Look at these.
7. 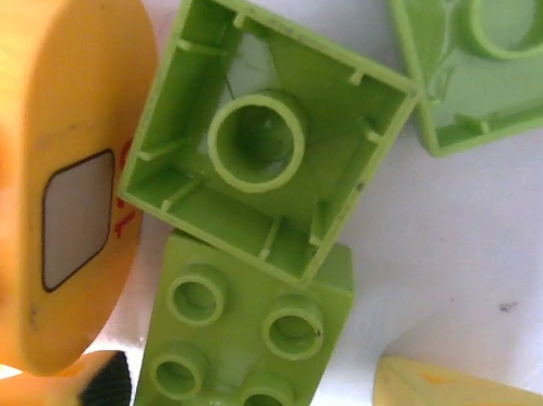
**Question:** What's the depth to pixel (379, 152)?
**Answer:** 55 millimeters.

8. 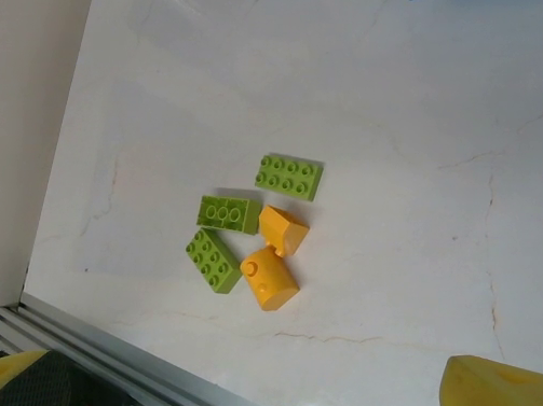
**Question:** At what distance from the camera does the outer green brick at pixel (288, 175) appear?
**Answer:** 388 millimeters.

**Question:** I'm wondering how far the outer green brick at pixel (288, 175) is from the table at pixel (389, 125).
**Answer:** 95 millimeters.

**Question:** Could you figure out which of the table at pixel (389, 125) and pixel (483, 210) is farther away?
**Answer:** The table at pixel (389, 125).

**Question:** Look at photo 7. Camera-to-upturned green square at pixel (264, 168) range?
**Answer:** 67 millimeters.

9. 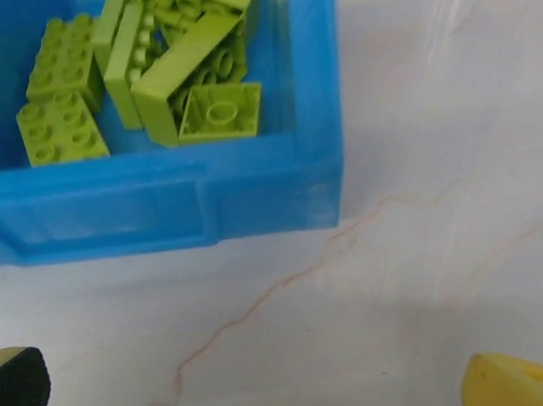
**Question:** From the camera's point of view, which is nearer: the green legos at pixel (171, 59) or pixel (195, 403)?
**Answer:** Pixel (195, 403).

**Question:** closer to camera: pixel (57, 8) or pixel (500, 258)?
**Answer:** Pixel (500, 258).

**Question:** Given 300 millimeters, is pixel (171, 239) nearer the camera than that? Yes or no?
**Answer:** Yes.

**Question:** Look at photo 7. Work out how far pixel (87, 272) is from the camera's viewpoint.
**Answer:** 69 millimeters.

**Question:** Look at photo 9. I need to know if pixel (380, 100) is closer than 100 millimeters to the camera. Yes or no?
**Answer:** No.

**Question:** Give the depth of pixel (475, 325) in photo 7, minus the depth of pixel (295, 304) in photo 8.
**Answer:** -280 millimeters.

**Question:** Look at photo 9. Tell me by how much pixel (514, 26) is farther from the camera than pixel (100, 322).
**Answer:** 93 millimeters.

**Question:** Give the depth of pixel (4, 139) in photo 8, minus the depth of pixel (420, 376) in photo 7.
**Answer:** 633 millimeters.

